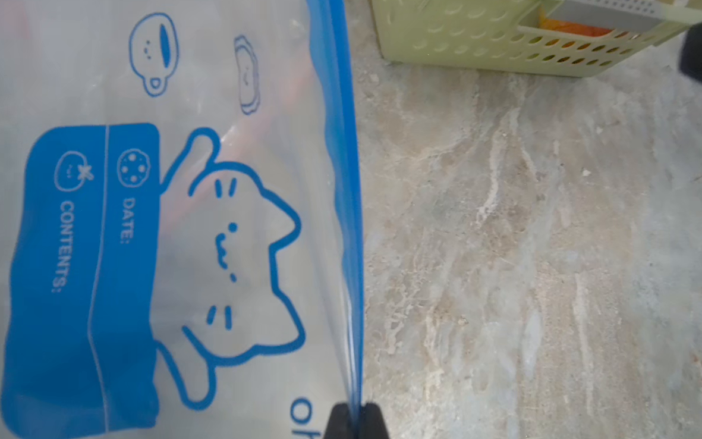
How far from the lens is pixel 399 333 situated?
8.06 inches

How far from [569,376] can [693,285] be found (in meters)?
0.15

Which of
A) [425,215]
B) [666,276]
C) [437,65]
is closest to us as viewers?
[425,215]

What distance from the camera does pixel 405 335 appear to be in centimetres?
20.6

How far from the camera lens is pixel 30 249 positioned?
0.15m

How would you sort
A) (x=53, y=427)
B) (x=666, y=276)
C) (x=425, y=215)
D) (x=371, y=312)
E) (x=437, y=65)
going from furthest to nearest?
(x=666, y=276)
(x=437, y=65)
(x=425, y=215)
(x=371, y=312)
(x=53, y=427)

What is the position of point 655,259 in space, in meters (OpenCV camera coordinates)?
(0.225, 0.026, 0.294)

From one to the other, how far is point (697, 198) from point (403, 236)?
0.945ft

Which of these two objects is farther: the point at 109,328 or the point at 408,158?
the point at 408,158

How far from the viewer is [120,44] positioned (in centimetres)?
17.8

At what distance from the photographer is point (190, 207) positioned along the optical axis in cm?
17.5

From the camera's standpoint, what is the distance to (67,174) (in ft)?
0.53

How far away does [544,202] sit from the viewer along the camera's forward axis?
0.26 m

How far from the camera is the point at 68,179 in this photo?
0.16m

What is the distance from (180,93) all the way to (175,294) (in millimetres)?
84

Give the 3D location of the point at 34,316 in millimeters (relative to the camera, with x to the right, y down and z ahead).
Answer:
(-115, 32, 150)

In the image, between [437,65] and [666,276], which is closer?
[437,65]

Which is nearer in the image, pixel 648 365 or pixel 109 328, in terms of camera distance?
pixel 109 328

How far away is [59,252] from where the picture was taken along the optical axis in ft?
0.51

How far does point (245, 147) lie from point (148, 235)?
0.05 meters

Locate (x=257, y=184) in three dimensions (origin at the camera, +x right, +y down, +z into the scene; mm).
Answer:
(-43, -16, 184)

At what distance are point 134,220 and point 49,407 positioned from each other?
0.221 feet

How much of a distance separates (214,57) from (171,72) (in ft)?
0.07
